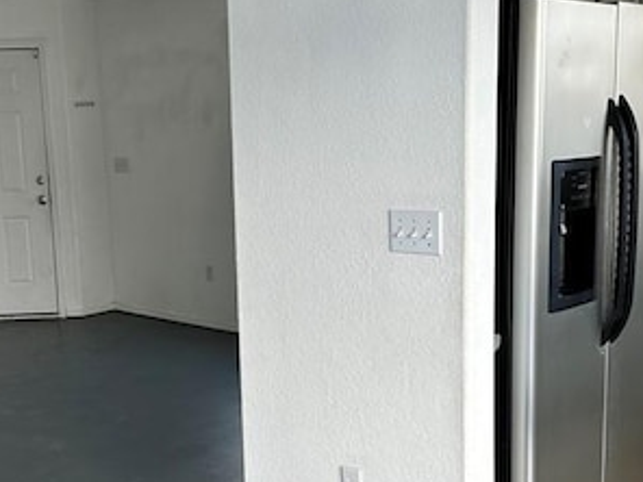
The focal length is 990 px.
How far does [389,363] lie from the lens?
2648 mm

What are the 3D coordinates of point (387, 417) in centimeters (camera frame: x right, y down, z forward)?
(18, 48, 267)

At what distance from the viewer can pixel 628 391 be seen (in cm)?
302

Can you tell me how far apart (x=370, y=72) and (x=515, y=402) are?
944 millimetres

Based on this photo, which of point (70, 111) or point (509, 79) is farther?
point (70, 111)

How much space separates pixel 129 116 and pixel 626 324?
16.3ft

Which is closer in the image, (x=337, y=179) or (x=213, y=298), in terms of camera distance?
(x=337, y=179)

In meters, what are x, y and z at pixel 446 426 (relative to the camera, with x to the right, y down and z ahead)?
(0.32, 0.48, 2.54)

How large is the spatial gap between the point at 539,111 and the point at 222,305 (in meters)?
4.46

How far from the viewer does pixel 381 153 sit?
8.49 ft

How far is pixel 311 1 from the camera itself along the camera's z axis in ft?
8.78

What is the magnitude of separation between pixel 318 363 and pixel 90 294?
486 centimetres

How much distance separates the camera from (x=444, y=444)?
100 inches

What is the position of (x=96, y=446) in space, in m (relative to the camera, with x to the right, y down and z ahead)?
(-1.00, 0.91, 4.33)

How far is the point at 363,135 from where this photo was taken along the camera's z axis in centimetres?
262

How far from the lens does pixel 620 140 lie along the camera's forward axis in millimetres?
2770

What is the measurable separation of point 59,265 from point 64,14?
1804 millimetres

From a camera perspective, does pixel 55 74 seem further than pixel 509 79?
Yes

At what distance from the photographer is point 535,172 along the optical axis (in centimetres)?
255

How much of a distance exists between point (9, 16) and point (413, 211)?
5.28 metres

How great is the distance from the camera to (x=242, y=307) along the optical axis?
118 inches
